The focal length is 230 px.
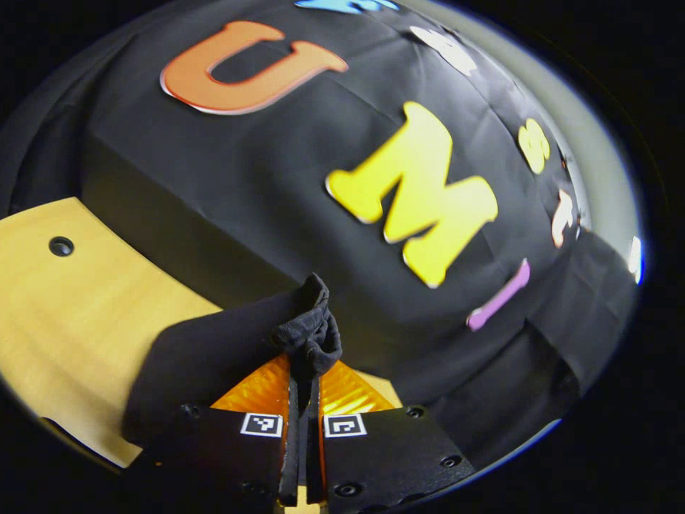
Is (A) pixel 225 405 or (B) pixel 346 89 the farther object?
(B) pixel 346 89

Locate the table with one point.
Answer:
[62,320]

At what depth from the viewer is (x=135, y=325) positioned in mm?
227

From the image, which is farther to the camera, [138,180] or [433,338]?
[433,338]

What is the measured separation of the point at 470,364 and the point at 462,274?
1.949 feet

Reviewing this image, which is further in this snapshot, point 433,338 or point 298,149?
point 433,338

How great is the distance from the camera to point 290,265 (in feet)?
1.31

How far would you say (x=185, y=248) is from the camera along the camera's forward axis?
0.35 metres

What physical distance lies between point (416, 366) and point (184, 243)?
75.3cm

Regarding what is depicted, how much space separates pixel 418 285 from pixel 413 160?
303 millimetres

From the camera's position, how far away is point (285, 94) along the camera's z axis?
11.27 inches

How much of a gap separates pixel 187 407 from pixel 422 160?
490mm

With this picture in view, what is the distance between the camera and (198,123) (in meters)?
0.26

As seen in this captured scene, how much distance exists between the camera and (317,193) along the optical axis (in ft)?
1.20

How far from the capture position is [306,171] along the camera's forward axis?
0.35m

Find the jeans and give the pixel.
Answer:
[309,332]

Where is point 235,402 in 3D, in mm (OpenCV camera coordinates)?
(-42, 70, 69)

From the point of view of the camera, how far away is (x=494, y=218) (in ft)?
1.64

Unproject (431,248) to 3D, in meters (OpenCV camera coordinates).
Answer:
(0.194, -0.022, 0.471)
